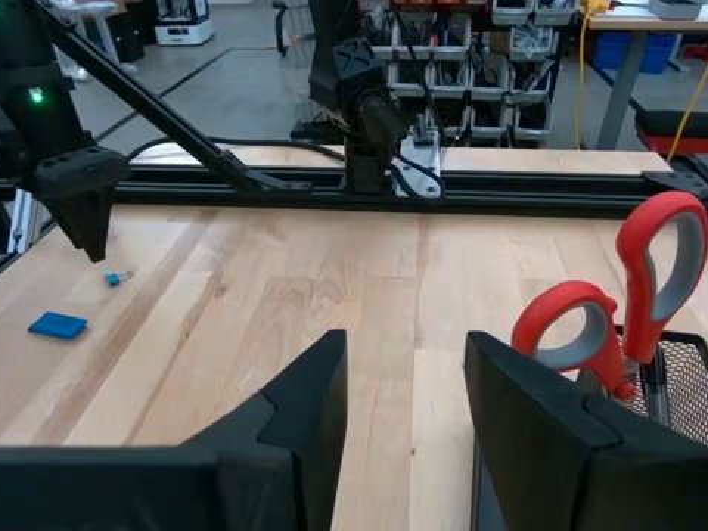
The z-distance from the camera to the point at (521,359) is 3 in.
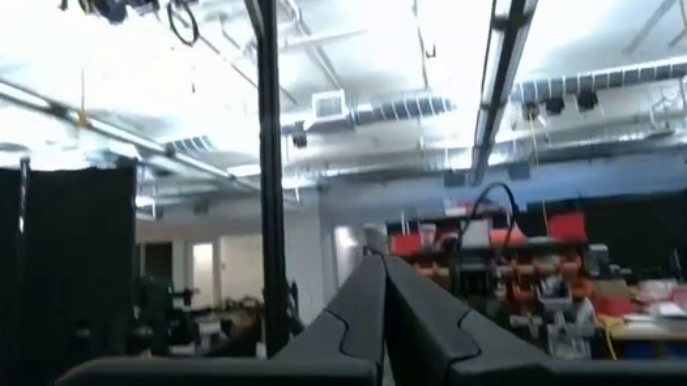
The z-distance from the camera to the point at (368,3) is 128 in.
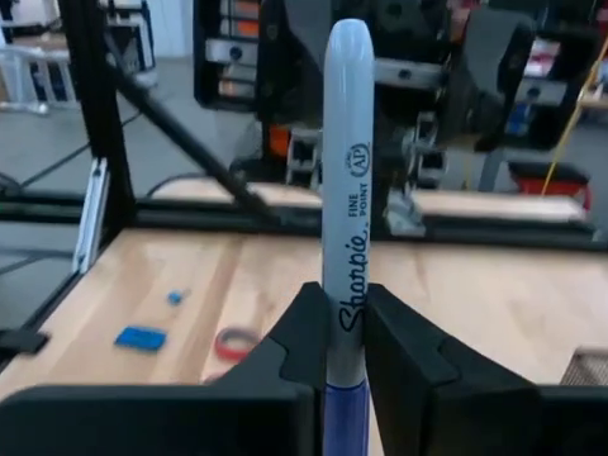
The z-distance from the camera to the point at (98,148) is 21 in.
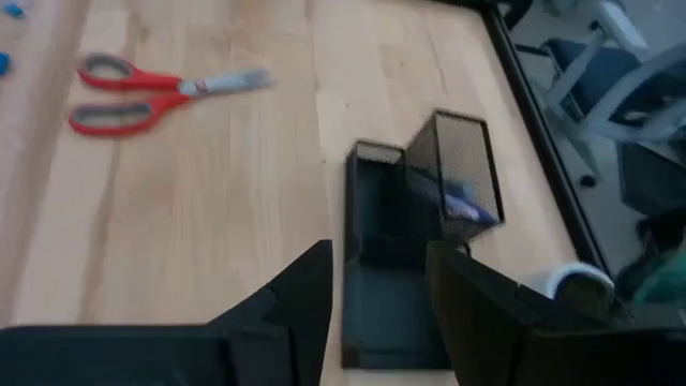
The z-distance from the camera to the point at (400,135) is 16 in.
